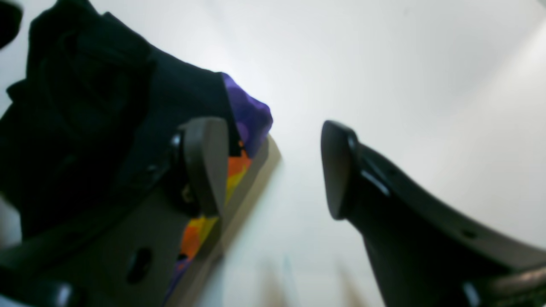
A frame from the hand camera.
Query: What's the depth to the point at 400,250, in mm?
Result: 65 mm
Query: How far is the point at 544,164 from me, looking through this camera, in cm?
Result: 22.0 cm
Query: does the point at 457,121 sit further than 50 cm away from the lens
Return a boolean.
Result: False
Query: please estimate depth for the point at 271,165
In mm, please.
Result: 213 mm
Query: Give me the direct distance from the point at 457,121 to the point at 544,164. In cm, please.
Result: 8.9 cm
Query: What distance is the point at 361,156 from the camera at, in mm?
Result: 82 mm
